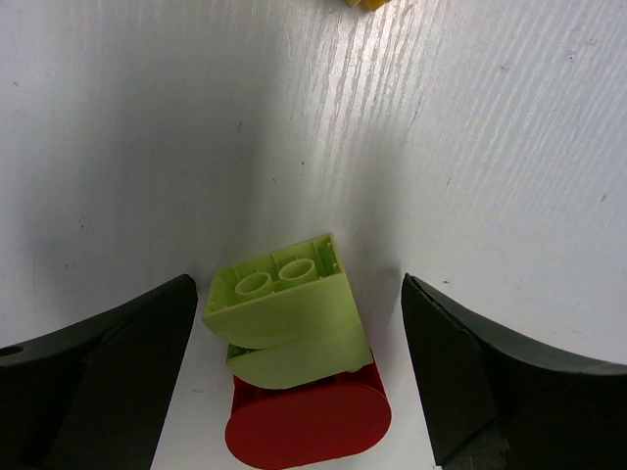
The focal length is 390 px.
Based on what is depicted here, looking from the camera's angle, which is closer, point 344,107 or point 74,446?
point 74,446

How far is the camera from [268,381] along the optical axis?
0.434ft

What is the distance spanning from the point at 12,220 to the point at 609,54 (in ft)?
0.70

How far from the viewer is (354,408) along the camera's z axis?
140 millimetres

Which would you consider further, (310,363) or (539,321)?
(539,321)

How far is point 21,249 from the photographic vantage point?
139 mm

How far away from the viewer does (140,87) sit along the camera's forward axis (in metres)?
0.12

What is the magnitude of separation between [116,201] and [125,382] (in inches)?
2.67

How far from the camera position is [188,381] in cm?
17.0

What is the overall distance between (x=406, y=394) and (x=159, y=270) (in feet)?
0.41

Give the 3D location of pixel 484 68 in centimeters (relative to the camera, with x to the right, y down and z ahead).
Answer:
(5.6, -5.7, 12.6)

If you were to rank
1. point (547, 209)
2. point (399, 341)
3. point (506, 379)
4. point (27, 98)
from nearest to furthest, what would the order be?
1. point (506, 379)
2. point (27, 98)
3. point (547, 209)
4. point (399, 341)

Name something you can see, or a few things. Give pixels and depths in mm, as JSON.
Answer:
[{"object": "lime brick", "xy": [279, 304], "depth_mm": 120}]

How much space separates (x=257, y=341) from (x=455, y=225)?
8.6 centimetres

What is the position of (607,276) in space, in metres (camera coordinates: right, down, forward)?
(0.127, 0.016, 0.164)

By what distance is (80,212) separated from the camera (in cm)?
13.5

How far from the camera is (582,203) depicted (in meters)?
0.15

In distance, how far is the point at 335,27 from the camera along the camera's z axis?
118mm
